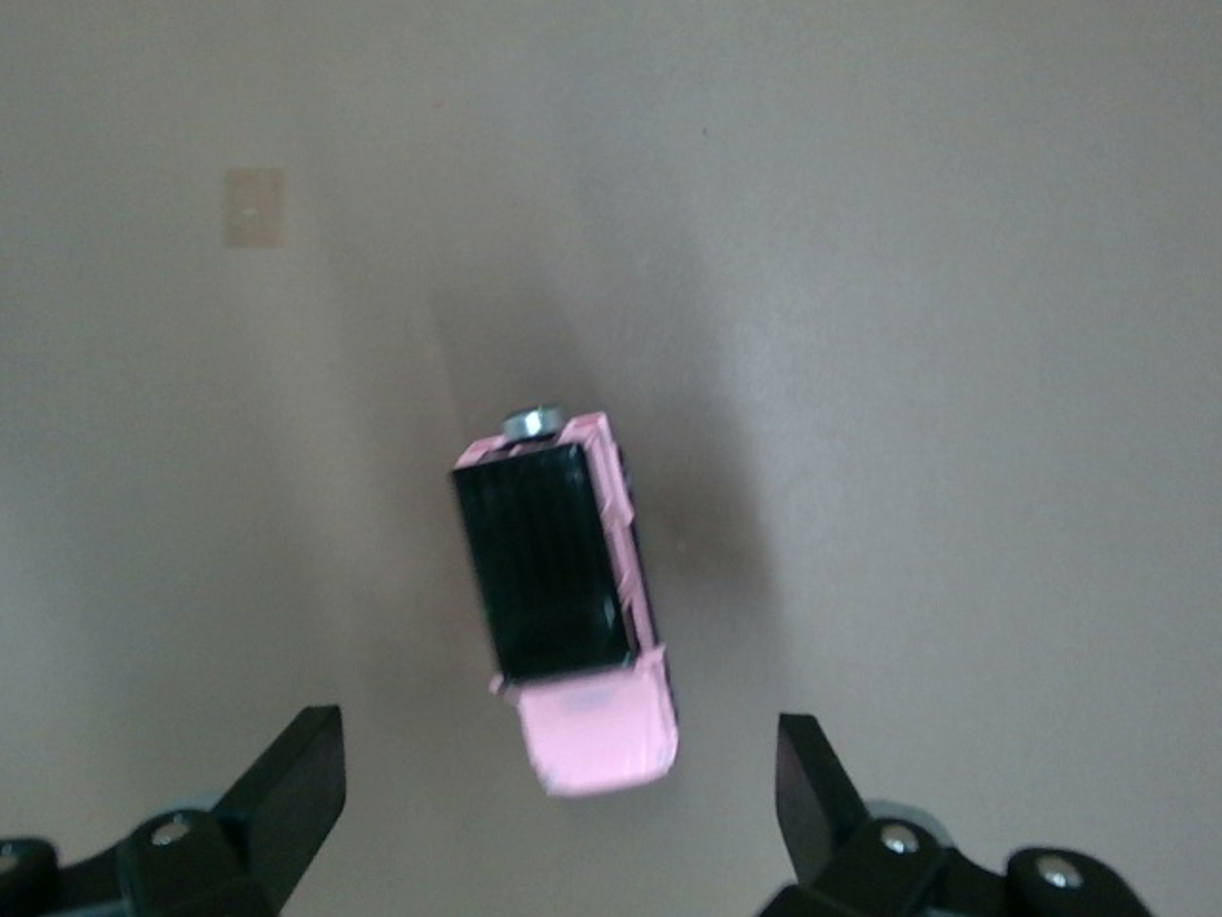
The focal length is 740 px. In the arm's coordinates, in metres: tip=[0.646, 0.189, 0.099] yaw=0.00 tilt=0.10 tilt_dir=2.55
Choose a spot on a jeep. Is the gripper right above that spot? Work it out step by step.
Jeep: pixel (556, 575)
Spot straight below the gripper: (585, 674)
Error right in the image ≈ -0.007 m
Error up in the image ≈ 0.027 m
Image right, in the arm's axes = (cos(yaw), sin(yaw)) = (cos(0.00), sin(0.00)) = (1.000, 0.000)
Image up, in the arm's axes = (-sin(yaw), cos(yaw)) = (0.000, 1.000)
Move = error right · image right + error up · image up = -0.007 · (1.000, 0.000) + 0.027 · (0.000, 1.000) = (-0.007, 0.027) m
Goal = tip + move = (0.646, 0.189) + (-0.007, 0.027) = (0.639, 0.216) m
Distance to move = √((-0.007)² + 0.027²) = 0.028 m
Lined up (within 0.02 m)? 0.028 ≥ 0.02, so no
